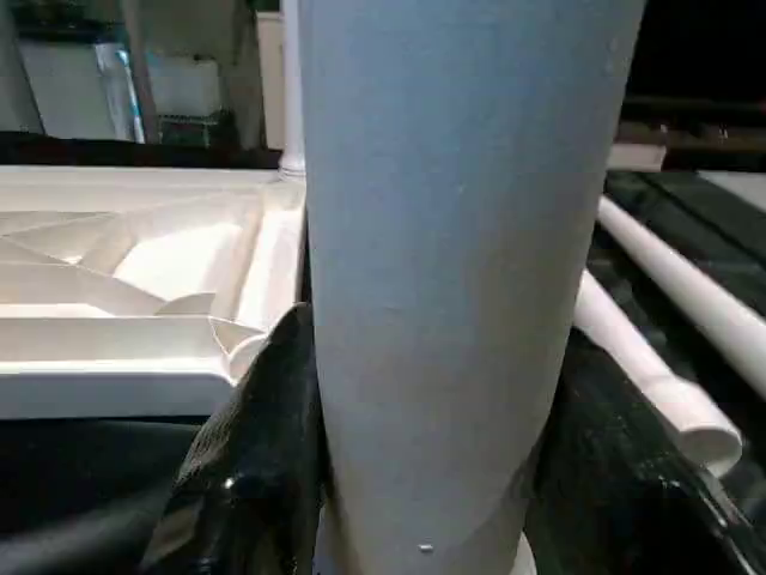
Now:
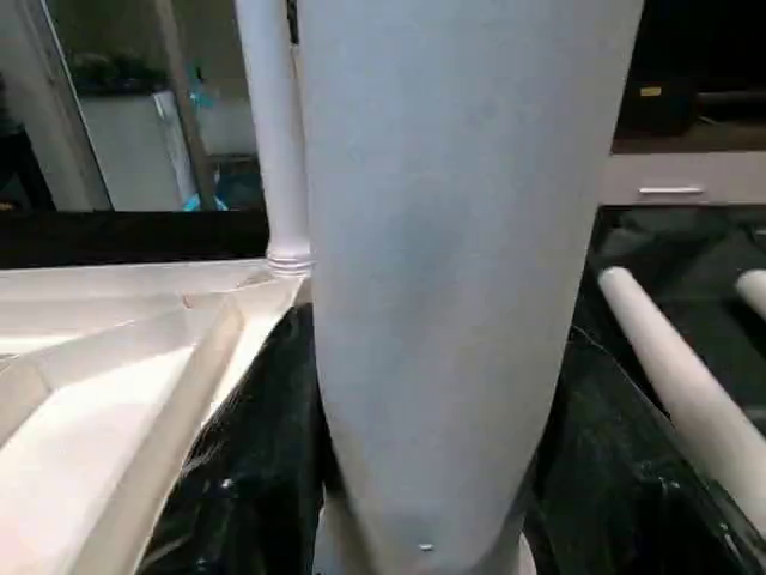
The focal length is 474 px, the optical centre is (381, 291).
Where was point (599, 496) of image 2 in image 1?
on the gripper
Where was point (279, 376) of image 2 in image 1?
on the gripper
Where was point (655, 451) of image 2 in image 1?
on the gripper
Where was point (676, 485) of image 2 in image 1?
on the gripper
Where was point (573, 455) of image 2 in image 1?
on the gripper
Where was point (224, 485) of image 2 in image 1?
on the gripper
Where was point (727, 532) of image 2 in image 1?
on the gripper
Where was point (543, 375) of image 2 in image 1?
on the gripper
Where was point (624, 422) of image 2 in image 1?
on the gripper
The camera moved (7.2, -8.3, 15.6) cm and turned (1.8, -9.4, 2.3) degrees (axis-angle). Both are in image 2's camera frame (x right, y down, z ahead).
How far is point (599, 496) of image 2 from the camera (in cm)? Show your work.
Match in image 1: it moves with the camera, so can't triangulate
Depth by eye ≈ 6.0 cm
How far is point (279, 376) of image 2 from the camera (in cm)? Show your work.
Match in image 1: it moves with the camera, so can't triangulate
Depth by eye ≈ 6.5 cm
